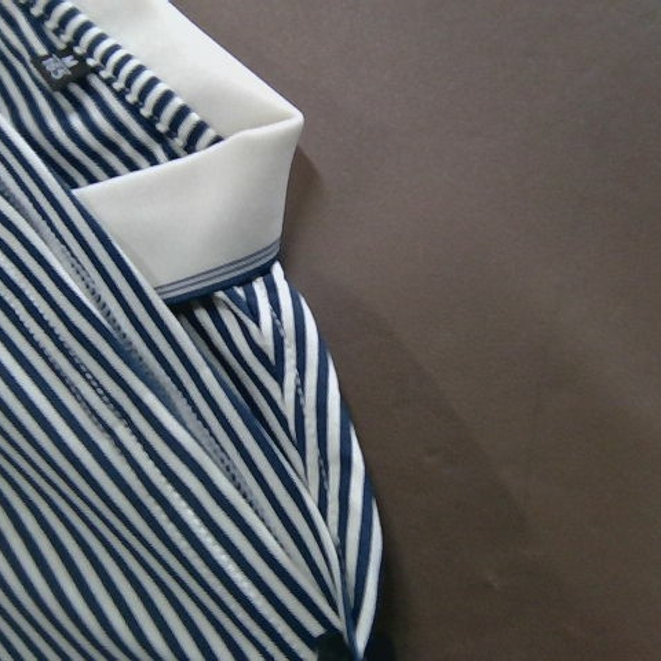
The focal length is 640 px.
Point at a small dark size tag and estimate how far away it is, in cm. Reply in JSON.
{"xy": [61, 68], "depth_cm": 19.6}
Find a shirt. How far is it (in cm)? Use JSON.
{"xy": [110, 462], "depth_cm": 16.7}
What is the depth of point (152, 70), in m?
0.19
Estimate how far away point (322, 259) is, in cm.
18.5
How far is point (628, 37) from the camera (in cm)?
17.7
